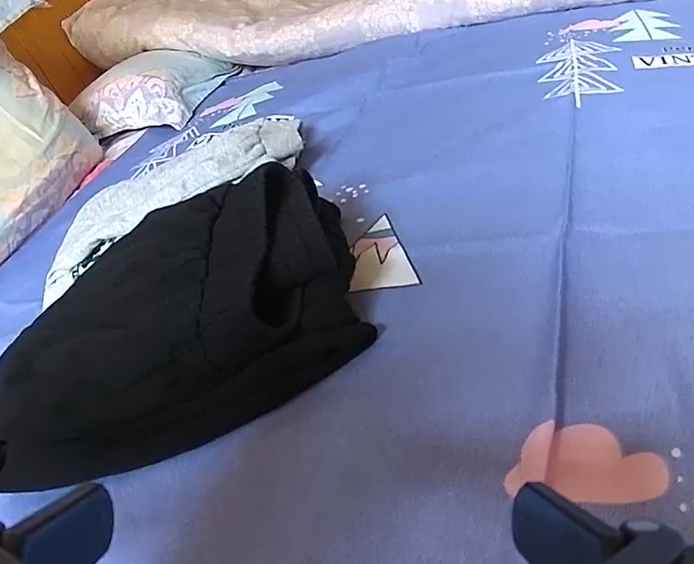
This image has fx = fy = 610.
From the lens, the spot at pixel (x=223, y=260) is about 38.2 cm away.
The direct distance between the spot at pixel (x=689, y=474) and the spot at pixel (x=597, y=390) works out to 6.7 cm.
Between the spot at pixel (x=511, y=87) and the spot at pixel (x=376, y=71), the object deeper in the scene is the spot at pixel (x=376, y=71).
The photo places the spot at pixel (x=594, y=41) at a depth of 66.4 cm.
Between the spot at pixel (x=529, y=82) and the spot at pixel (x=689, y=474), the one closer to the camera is the spot at pixel (x=689, y=474).
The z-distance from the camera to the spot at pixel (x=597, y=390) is 27.3 cm.
